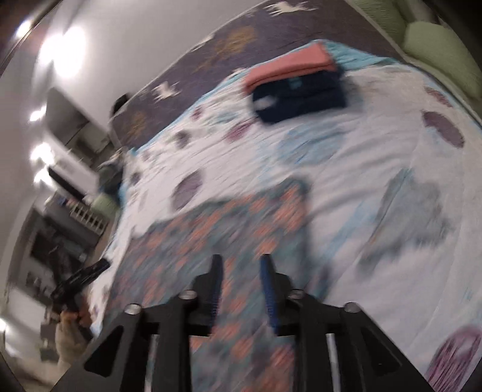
Operator: From the camera's point of view, which is nearer: the spot at pixel <264, 177> or the spot at pixel <142, 174>?
Robot: the spot at pixel <264, 177>
Operator: From the camera's point of view, which is nearer: the spot at pixel <145, 255> or the spot at pixel <112, 131>?
Robot: the spot at pixel <145, 255>
Operator: From the camera's point of view, which is nearer: the spot at pixel <268, 326> or the spot at pixel <238, 118>?
Robot: the spot at pixel <268, 326>
Operator: Give the 3D distance separating the spot at pixel <112, 131> and the spot at pixel <268, 326>.
Robot: 182.5 centimetres
Operator: Need depth of the spot at pixel <366, 311> from the camera.
Robot: 10.7 centimetres
